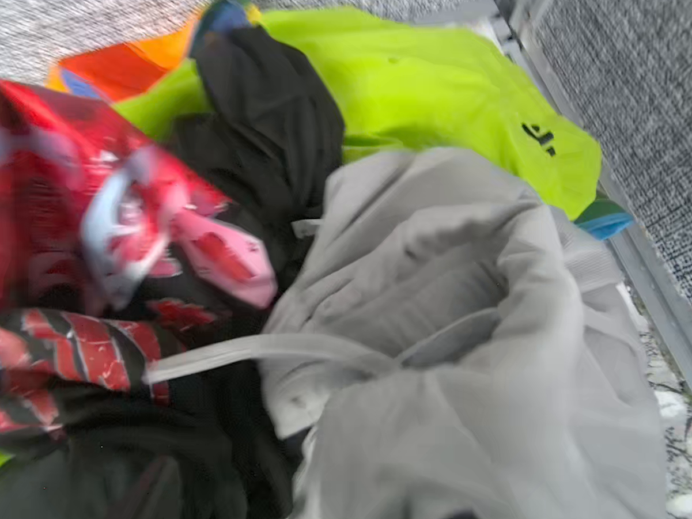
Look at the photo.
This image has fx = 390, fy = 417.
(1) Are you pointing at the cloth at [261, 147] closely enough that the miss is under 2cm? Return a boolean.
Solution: False
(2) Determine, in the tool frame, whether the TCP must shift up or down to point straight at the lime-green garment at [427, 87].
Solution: Up.
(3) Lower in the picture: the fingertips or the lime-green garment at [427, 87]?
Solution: The fingertips.
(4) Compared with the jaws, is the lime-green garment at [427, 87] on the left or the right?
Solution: Right.
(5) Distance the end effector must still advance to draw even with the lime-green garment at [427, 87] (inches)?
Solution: Roughly 7.4in.
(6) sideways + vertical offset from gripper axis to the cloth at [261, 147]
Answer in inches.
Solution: 0.6in to the left, then 1.8in up.
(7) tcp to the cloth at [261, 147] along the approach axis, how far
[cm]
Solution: Roughly 14.8cm.
